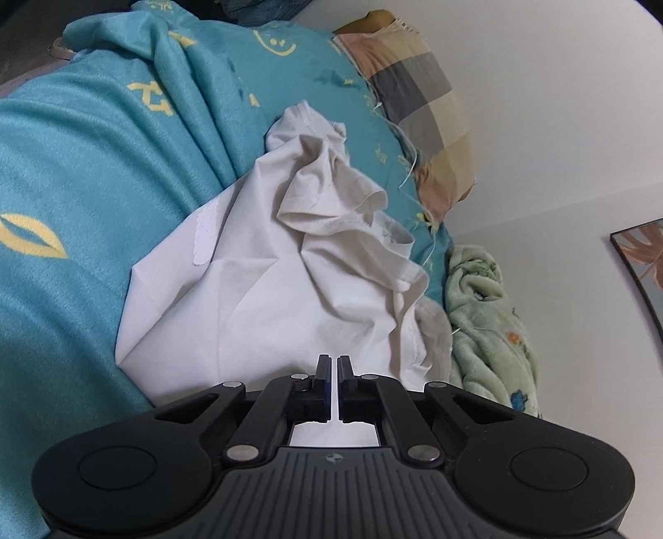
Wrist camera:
pixel of the green blanket = 485,315
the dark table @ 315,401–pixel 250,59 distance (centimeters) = no dark table in this image
teal bed cover position in the image = 83,166
Euclidean distance pixel 516,158 to pixel 484,221 (centimeters) = 36.3
